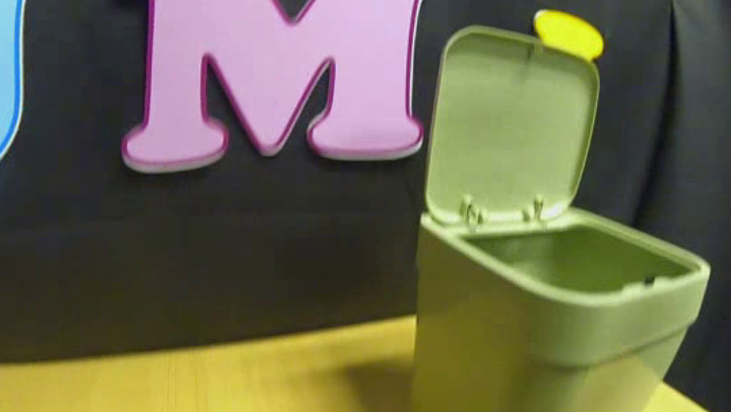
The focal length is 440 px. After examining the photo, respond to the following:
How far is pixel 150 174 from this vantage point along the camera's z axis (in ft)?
1.465

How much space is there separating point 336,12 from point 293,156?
0.204 meters

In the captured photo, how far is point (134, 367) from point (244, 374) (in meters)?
0.169

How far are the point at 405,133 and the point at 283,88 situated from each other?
0.541 feet

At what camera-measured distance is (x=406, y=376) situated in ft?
1.835

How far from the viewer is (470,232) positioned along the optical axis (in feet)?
1.275

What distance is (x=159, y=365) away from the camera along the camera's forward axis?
0.536 metres

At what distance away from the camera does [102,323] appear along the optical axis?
487 mm

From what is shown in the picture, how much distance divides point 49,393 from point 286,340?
0.374m

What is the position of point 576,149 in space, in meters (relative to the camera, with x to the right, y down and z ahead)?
(0.227, -0.077, 0.431)

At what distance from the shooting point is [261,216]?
0.524 m

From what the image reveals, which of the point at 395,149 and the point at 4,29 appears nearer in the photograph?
the point at 4,29

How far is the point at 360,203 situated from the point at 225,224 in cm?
17.7

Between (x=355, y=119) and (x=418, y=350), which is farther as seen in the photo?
(x=355, y=119)

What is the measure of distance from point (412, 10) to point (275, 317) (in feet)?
1.666

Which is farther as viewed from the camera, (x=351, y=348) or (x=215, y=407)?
(x=351, y=348)

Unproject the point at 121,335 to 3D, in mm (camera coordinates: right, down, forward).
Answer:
(-338, 192, 505)

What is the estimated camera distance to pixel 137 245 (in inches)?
18.50

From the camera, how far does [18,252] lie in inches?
15.81

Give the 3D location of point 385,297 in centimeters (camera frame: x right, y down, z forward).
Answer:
(3.1, 15.6, 64.3)

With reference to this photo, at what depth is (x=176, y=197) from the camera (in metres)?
0.470
